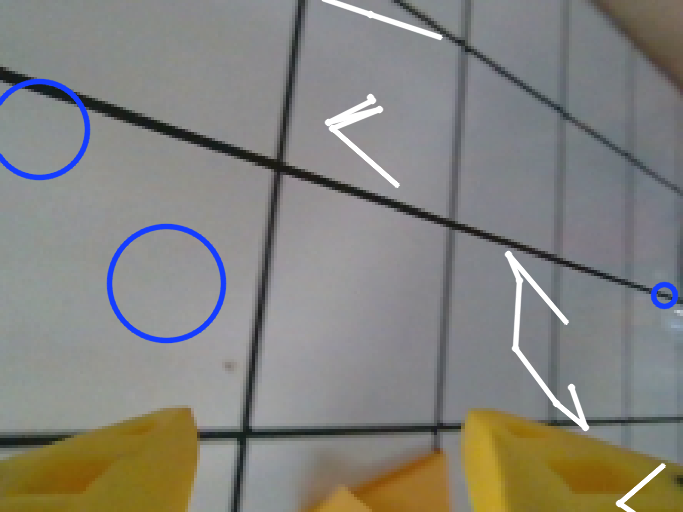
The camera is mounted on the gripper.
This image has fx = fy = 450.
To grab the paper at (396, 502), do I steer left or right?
Should be right.
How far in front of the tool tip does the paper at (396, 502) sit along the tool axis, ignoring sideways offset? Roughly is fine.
Around 61 mm to go.
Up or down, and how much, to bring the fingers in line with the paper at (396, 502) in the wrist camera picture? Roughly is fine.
A correction of 108 mm down.
